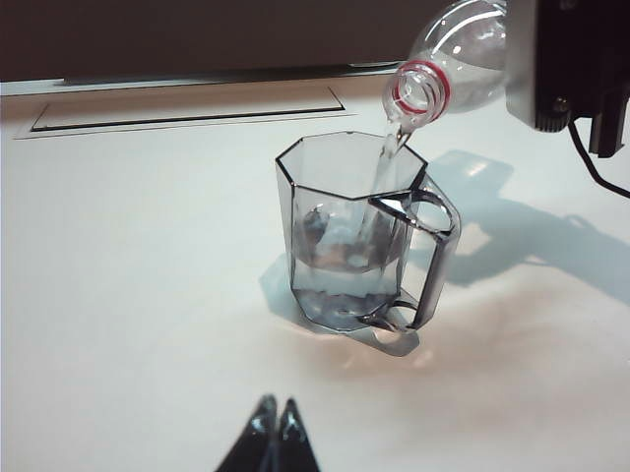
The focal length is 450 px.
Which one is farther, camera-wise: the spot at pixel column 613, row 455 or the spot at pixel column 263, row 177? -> the spot at pixel column 263, row 177
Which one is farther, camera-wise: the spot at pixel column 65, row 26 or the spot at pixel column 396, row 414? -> the spot at pixel column 65, row 26
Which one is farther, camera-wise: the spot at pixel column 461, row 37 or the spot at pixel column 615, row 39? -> the spot at pixel column 461, row 37
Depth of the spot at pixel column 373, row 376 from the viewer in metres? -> about 0.260 m
